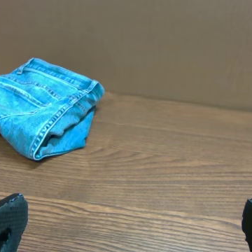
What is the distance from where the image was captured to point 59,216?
276 mm

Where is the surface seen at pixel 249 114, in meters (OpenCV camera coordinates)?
(0.335, -0.031, 0.599)

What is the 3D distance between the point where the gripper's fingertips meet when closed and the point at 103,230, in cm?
19.5

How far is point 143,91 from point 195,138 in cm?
21.3

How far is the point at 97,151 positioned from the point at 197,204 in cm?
18.1

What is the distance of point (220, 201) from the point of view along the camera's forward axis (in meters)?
0.324

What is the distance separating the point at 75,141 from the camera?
15.27 inches

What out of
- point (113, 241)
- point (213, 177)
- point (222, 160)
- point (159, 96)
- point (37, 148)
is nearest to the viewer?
point (113, 241)

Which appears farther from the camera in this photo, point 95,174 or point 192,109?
point 192,109

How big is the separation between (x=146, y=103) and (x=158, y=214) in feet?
1.113

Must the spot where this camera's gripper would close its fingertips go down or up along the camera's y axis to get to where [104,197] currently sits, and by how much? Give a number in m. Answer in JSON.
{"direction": "down", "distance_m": 0.063}

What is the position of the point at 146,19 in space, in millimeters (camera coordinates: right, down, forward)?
(47, -241, 511)

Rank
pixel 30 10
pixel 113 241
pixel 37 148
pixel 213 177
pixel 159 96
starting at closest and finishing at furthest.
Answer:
pixel 113 241
pixel 37 148
pixel 213 177
pixel 30 10
pixel 159 96

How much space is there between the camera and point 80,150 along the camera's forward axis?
0.391 meters

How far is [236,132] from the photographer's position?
51.0cm

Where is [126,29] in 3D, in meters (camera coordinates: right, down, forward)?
(0.003, -0.223, 0.526)

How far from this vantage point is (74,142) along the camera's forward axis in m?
0.386

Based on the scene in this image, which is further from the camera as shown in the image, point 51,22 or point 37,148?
point 51,22

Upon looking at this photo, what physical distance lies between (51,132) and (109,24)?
1.019 ft

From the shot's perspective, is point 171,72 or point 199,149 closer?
point 199,149

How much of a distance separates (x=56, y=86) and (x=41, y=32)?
7.06 inches

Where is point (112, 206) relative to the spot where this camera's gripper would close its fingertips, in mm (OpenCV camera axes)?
(-21, 71, 202)

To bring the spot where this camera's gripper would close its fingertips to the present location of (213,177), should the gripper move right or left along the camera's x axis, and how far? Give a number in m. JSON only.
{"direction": "right", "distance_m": 0.142}

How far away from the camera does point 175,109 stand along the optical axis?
0.572 metres

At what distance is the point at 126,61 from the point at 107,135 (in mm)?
224

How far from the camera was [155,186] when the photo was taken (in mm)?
337

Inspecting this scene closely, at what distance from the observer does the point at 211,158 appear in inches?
16.21
